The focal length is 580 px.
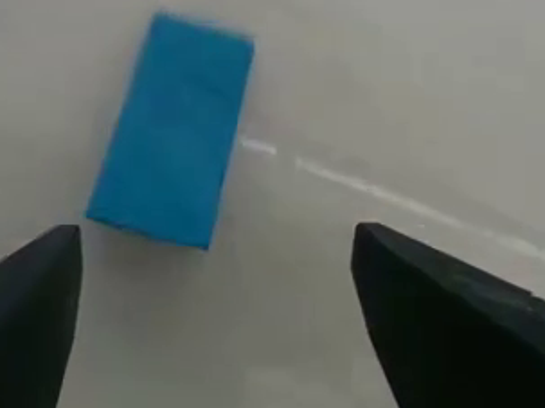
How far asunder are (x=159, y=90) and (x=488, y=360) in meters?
0.104

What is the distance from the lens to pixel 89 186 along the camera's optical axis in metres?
0.163

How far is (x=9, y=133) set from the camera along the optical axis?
16.0cm

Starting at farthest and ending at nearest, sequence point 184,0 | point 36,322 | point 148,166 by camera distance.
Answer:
1. point 184,0
2. point 148,166
3. point 36,322

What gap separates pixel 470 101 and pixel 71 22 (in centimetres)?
11.9

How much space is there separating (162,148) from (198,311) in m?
0.050

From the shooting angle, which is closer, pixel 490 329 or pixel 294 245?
pixel 490 329

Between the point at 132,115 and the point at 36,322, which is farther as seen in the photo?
the point at 132,115

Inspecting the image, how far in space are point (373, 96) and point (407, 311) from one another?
0.307 ft

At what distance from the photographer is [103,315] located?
16.4 centimetres

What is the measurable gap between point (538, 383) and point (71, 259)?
2.59 inches

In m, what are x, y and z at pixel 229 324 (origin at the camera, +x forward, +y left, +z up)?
(0.169, 0.013, -0.034)

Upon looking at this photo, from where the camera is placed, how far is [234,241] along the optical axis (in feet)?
0.555

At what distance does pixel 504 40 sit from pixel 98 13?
0.120m

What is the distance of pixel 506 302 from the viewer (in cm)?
8.2

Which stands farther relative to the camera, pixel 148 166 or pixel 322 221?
pixel 322 221

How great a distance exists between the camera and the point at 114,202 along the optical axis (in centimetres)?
14.0

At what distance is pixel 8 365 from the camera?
6.7 cm

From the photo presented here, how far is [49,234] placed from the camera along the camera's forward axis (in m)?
0.096

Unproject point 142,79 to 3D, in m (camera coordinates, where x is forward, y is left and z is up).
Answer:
(0.150, 0.034, 0.033)

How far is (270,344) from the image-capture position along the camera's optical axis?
0.170m

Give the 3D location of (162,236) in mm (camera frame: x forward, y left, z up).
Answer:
(140, 27, -8)

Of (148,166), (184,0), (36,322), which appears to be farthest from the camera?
(184,0)
